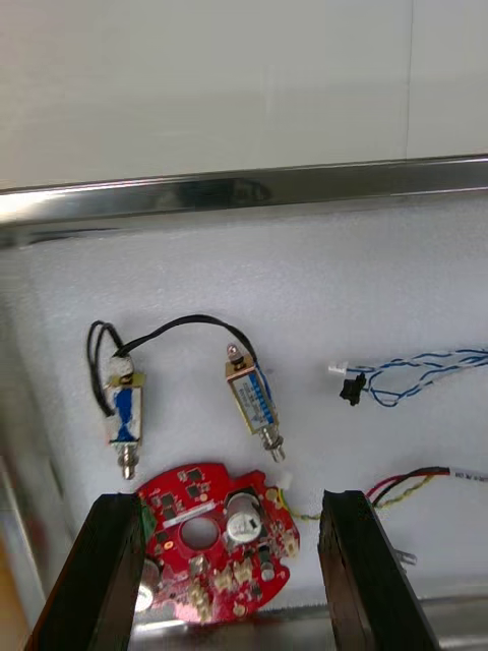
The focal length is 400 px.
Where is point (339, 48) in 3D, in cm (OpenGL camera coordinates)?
(3.9, 10.1, -14.9)

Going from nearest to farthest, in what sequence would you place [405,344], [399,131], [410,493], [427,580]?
[399,131] → [405,344] → [410,493] → [427,580]

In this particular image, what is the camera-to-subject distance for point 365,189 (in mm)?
138

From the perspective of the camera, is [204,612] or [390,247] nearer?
[390,247]

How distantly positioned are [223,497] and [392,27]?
21.3 cm

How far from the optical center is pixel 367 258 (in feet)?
0.562

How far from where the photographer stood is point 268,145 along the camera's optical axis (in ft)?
0.516

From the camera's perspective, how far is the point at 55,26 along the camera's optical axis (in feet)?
0.456

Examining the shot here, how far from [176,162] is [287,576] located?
0.678 ft

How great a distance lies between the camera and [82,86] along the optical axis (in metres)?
0.145

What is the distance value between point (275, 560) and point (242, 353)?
0.367ft

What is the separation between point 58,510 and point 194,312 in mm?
123

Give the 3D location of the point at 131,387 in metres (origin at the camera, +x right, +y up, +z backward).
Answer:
(-0.043, -0.030, -0.167)

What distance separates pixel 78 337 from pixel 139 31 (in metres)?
0.120

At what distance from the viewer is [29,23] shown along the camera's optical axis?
0.138m

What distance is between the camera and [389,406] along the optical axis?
0.638 feet

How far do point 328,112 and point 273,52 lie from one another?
3.0cm

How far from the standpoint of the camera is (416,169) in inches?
5.36

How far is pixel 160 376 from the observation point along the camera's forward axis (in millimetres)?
181

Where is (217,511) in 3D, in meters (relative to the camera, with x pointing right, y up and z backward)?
(-0.009, -0.097, -0.197)

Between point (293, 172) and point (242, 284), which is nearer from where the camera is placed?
point (293, 172)

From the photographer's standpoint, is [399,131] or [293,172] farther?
[399,131]

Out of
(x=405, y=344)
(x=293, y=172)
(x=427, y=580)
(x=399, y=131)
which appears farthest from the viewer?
(x=427, y=580)
